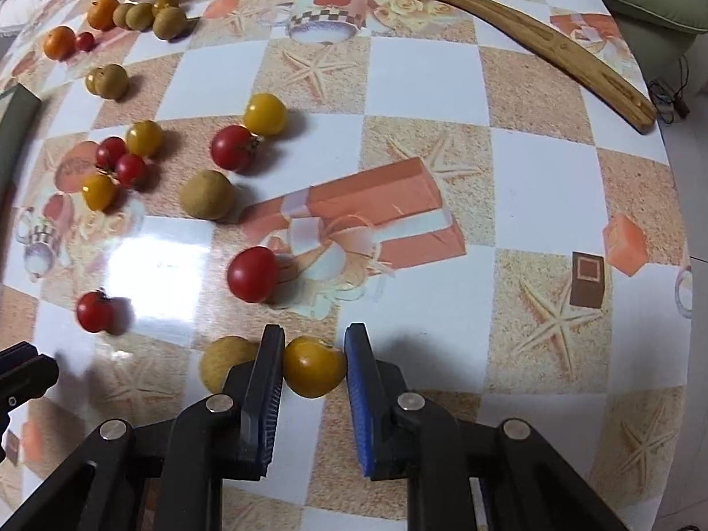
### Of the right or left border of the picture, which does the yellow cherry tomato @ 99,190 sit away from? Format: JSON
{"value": "right"}

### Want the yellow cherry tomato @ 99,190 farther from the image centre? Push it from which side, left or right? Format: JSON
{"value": "right"}

